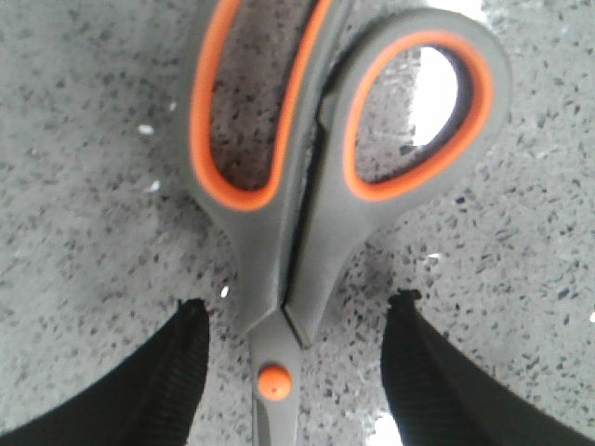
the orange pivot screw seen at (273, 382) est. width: 0.010 m
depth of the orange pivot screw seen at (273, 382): 0.139 m
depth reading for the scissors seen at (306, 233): 0.126 m
